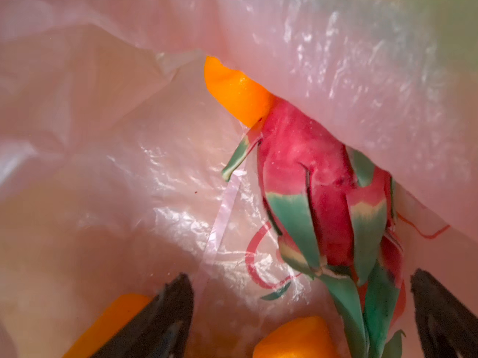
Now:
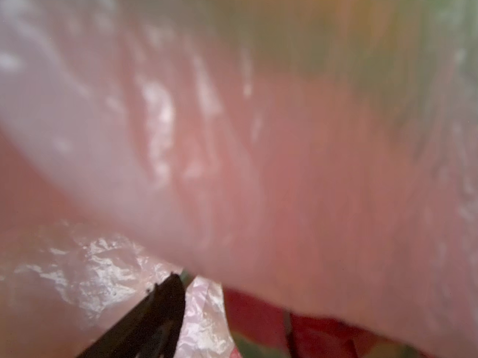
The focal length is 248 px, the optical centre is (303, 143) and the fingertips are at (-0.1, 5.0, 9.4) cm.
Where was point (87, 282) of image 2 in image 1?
[145, 177]
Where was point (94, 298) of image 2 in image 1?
[148, 189]
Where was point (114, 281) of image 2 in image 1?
[164, 180]
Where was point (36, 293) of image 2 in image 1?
[111, 176]
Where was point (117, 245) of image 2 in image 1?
[167, 154]
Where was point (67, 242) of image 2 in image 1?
[134, 144]
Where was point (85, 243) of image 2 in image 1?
[146, 148]
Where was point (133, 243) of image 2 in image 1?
[179, 154]
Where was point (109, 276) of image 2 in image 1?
[161, 176]
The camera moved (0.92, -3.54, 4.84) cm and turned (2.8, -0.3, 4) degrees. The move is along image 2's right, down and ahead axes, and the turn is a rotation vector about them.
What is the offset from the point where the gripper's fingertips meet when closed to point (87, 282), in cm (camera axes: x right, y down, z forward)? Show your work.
In image 1: (145, 177)
Lens distortion: small
With the camera's turn undone = (145, 177) rotated by (-2.8, 0.3, -4) degrees = (149, 200)
Disparity in y = 200 - 282 = -82 px
Pixels from centre = 200 - 143 = 57 px
Depth = (focal length * move down - pixels from centre * move ahead) / disparity = (248 * (-3.54) - 57 * 4.84) / (-82) = (-877.92 - 275.88) / (-82) = -1153.8 / (-82) = 14.1 cm
Right of the camera ~ -12.3 cm
Down from the camera ~ 7.5 cm
From the fingertips = (right, down, depth) - fingertips = (-12.3, 7.5, 14.1) - (-0.1, 5.0, 9.4) = (-12.2, 2.5, 4.7) cm
Between the fingers? no
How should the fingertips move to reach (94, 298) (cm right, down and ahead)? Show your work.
In image 1: (148, 189)
Lens distortion: small
With the camera's turn undone = (148, 189) rotated by (-2.8, 0.3, -4) degrees = (152, 212)
Disparity in y = 212 - 298 = -86 px
Pixels from centre = 212 - 143 = 69 px
Depth = (focal length * move down - pixels from centre * move ahead) / disparity = (248 * (-3.54) - 69 * 4.84) / (-86) = (-877.92 - 333.96) / (-86) = -1211.88 / (-86) = 14.1 cm
Right of the camera ~ -11.9 cm
Down from the camera ~ 8.3 cm
From the fingertips = (right, down, depth) - fingertips = (-11.9, 8.3, 14.1) - (-0.1, 5.0, 9.4) = (-11.8, 3.3, 4.7) cm
Between the fingers? no
